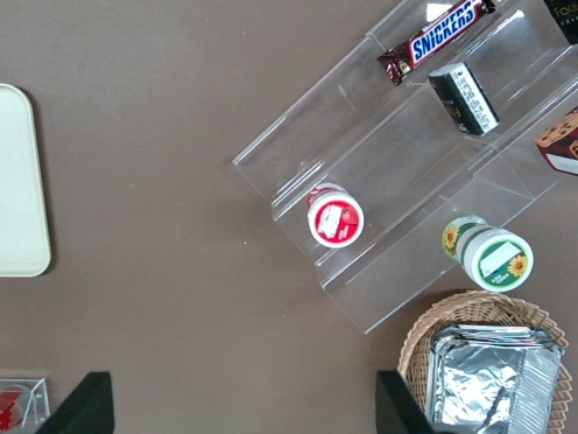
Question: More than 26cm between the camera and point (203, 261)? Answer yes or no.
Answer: Yes

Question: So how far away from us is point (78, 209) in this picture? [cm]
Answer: Roughly 61.6cm

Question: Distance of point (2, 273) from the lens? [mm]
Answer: Roughly 637mm

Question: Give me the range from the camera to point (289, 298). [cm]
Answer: Roughly 65.0cm

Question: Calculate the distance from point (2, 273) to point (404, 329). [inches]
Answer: Roughly 22.5in

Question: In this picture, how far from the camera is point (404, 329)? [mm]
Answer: Roughly 670mm

